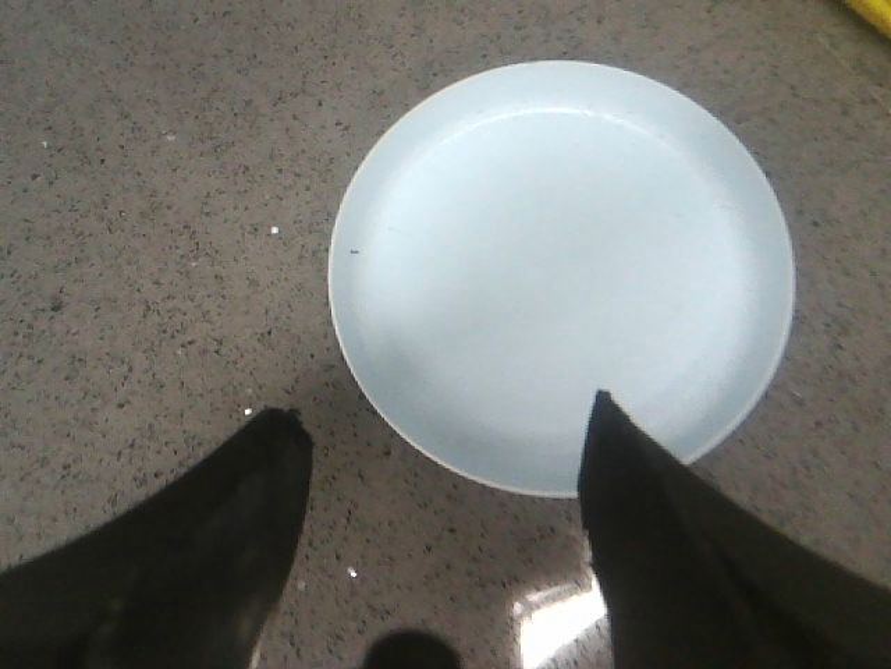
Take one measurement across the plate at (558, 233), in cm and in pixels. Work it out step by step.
Real size ≈ 18.4 cm
Edges: (338, 339), (779, 211)
Apparent size = √((779 - 338)² + (339 - 211)²) = 459 px
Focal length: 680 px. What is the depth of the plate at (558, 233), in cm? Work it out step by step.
Depth = focal length · real size / apparent size = 680 · 18.4 / 459 = 27.3 cm
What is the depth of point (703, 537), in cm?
7.9
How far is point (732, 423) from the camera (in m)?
0.253
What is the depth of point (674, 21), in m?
0.321
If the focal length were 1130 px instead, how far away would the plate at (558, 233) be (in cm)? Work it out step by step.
Depth = focal length · real size / apparent size = 1130 · 18.4 / 459 = 45.3 cm
